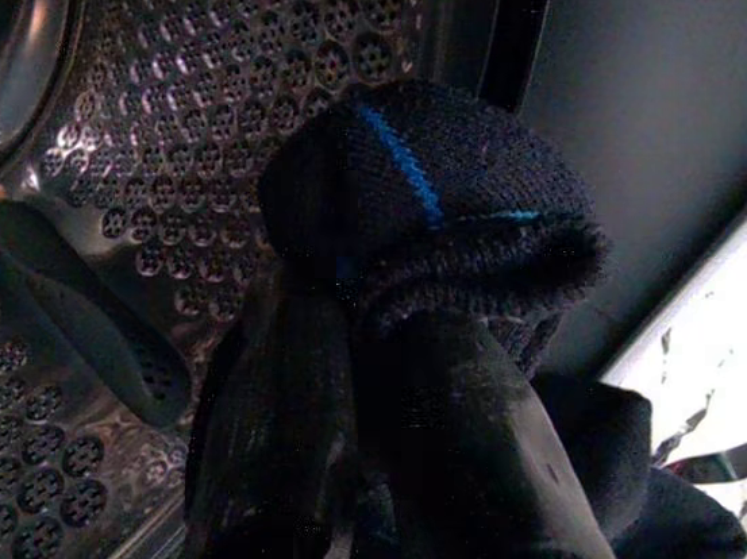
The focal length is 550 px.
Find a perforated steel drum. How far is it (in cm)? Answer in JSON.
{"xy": [193, 114], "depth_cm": 40.4}
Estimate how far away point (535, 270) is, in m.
0.072
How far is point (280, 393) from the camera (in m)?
0.060
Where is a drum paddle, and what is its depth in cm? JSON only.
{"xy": [85, 316], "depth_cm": 36.7}
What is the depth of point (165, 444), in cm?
33.7
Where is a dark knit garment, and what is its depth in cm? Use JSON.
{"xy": [438, 195], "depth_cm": 7.3}
